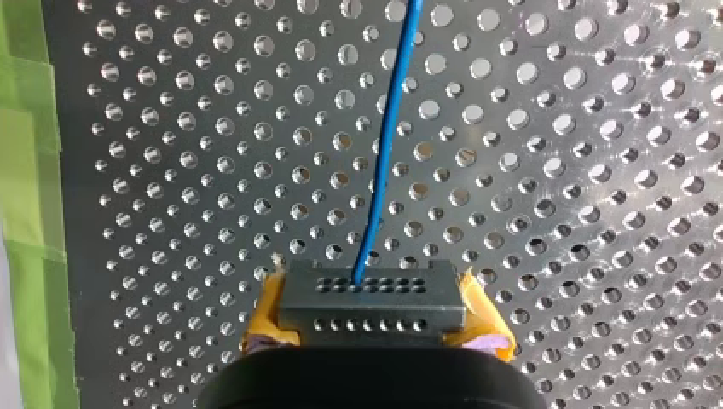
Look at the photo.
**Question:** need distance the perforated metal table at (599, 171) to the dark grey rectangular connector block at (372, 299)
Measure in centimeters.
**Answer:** 16.4 centimeters

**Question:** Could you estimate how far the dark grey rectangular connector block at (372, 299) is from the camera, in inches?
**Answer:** 4.6 inches

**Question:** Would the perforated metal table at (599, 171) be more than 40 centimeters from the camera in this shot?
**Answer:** No

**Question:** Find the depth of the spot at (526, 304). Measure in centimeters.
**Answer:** 26.4 centimeters

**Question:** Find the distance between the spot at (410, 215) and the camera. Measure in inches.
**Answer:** 10.2 inches

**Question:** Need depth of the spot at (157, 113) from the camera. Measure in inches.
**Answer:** 10.3 inches

